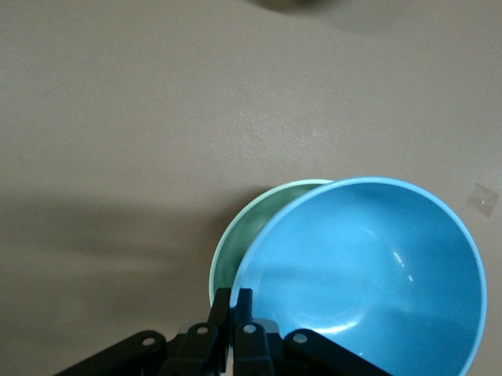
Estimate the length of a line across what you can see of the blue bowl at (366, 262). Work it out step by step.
Physical span ≈ 11.0 cm
Edges: (262, 229), (485, 309)
Span in pixels = √((485 - 262)² + (309 - 229)²) = 237 px
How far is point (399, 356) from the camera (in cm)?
15.5
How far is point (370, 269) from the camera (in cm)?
17.1
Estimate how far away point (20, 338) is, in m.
0.222
